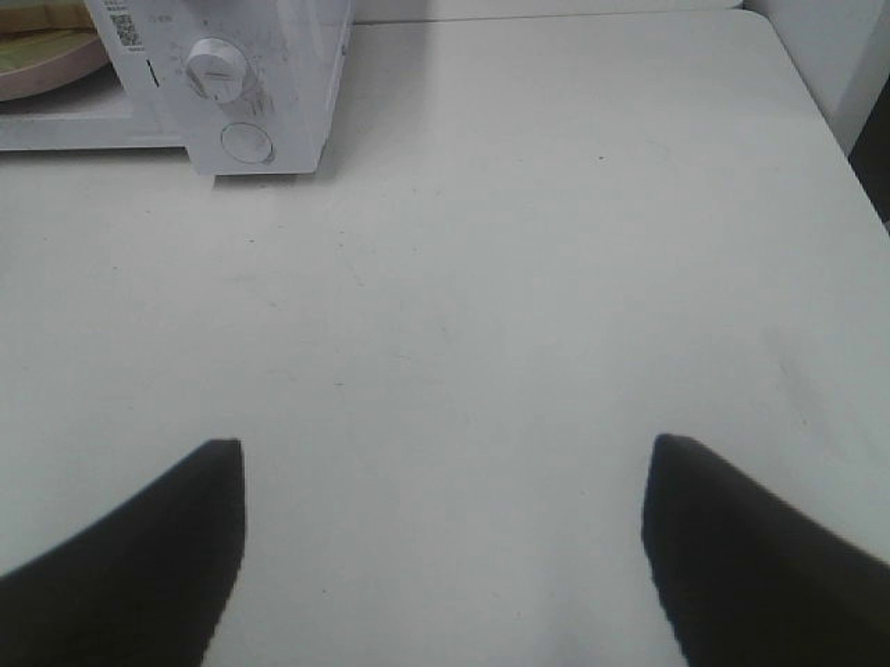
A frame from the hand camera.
Operator: What is the Euclidean distance from the gripper fingertips to the microwave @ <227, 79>?
Robot: roughly 15.5in
Operator: Should the end effector go left or right so it's aligned with the round button @ <245, 142>?
Robot: left
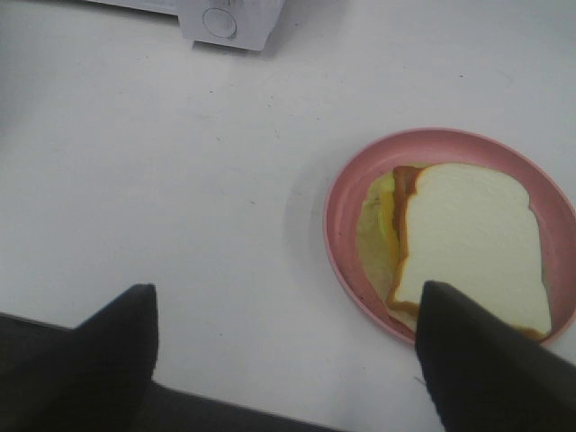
Operator: What is the Euclidean distance from the gripper fingertips to the round pink plate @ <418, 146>?
Robot: roughly 13.4in
Operator: Should the end effector go left or right so it's aligned with the round button?
Robot: left
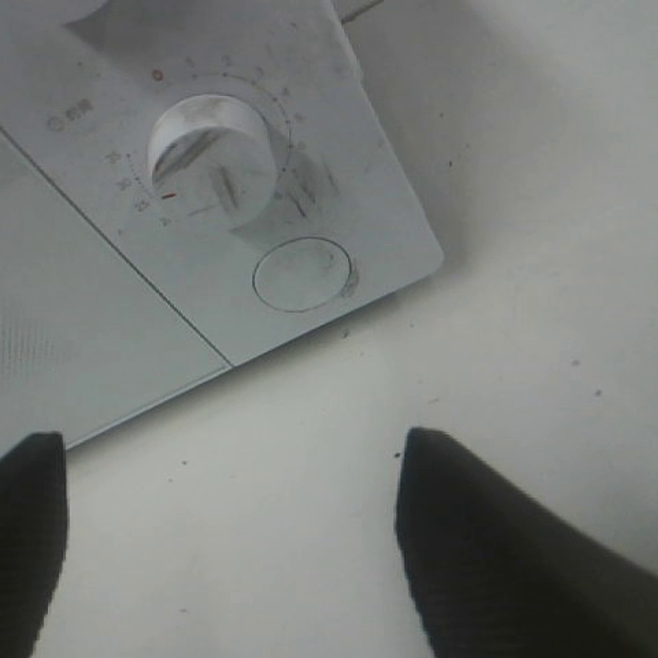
Operator: What is the Euclidean distance from the gripper fingertips to the round button @ <305, 273>?
Robot: roughly 5.3in
